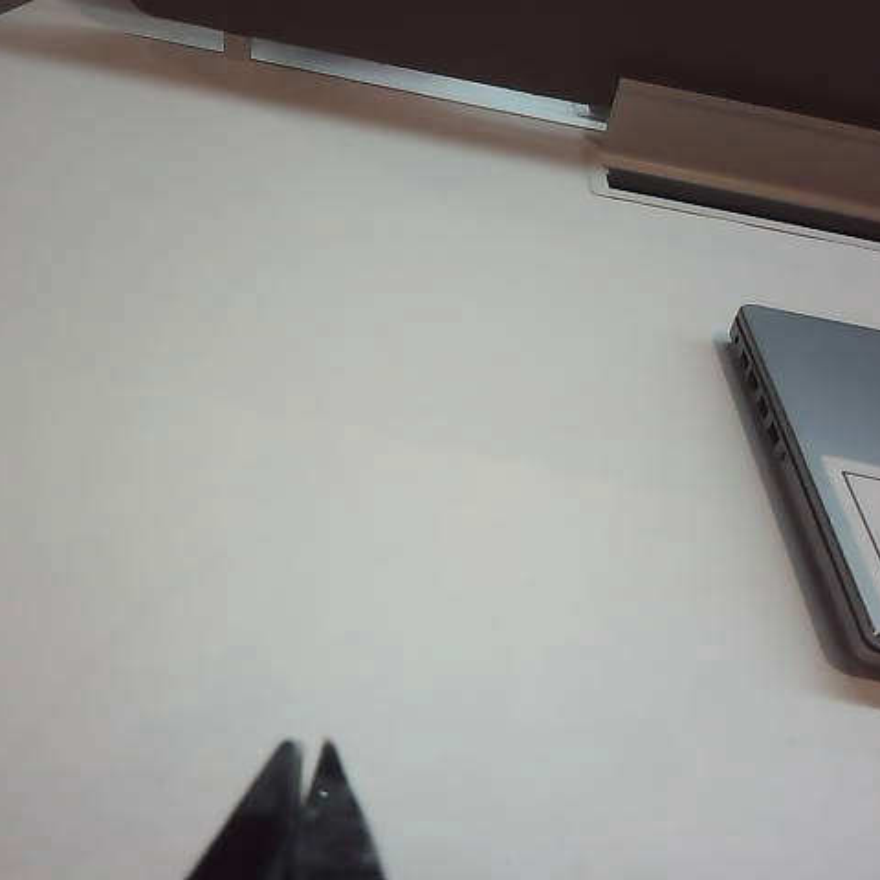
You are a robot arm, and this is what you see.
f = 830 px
1. How far ahead of the fingertips, along the gripper's axis, is the laptop located at (x=857, y=404)? Report lengths in centimeters.
around 27.6 cm
2. Which way is the laptop located at (x=857, y=404) from the gripper, left or right?
right
